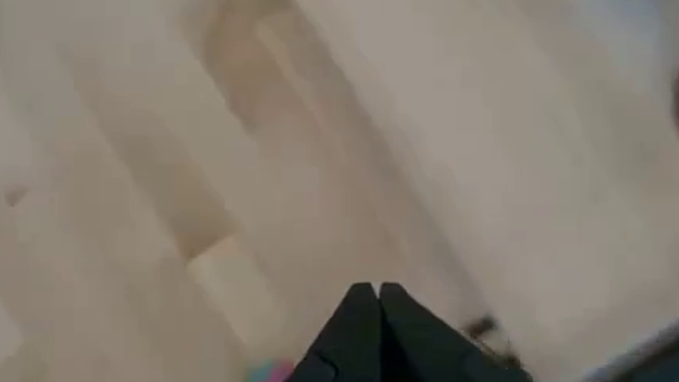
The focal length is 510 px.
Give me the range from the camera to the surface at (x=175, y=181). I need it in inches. 15.2in.
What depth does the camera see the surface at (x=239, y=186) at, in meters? 0.383m.
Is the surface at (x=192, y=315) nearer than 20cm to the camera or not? Nope.
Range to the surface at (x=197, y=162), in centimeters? 38.6cm.
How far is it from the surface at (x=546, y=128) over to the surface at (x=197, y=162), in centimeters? 25.4cm.
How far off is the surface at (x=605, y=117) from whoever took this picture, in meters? 0.232m.
